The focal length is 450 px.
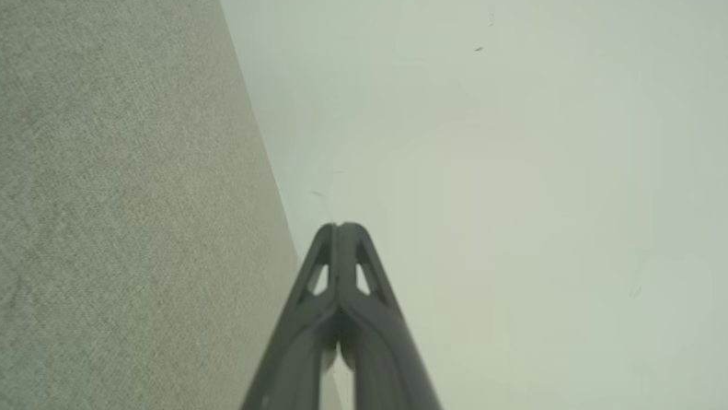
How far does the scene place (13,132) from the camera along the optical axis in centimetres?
12.7

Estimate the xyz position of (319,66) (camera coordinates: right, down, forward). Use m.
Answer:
(-0.055, -0.171, 0.552)

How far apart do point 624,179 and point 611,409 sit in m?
0.47

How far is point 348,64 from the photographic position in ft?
1.80

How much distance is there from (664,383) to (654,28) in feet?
1.99

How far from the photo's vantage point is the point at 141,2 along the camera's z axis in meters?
0.19

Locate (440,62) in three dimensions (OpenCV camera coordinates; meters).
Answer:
(0.091, -0.170, 0.539)

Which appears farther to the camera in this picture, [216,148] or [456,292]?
[456,292]

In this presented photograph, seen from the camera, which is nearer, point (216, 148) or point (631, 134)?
point (216, 148)

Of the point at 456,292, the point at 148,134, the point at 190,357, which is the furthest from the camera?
the point at 456,292

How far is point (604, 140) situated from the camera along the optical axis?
57.7cm

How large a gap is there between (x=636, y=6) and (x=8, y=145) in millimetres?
574

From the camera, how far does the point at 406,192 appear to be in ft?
2.12

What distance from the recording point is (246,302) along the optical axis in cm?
29.1

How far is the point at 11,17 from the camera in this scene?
126 mm

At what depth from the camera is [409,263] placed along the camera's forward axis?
0.72 metres

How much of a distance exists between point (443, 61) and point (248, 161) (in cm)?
32.2

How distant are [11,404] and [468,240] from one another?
2.020ft

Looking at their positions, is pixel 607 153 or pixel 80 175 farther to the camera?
pixel 607 153

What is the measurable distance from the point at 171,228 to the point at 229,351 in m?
0.10

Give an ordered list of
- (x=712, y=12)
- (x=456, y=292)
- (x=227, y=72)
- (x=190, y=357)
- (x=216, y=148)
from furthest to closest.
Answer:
(x=456, y=292), (x=712, y=12), (x=227, y=72), (x=216, y=148), (x=190, y=357)

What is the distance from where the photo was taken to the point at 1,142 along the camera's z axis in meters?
0.12

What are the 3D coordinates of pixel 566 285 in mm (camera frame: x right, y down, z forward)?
(306, 122, 705)
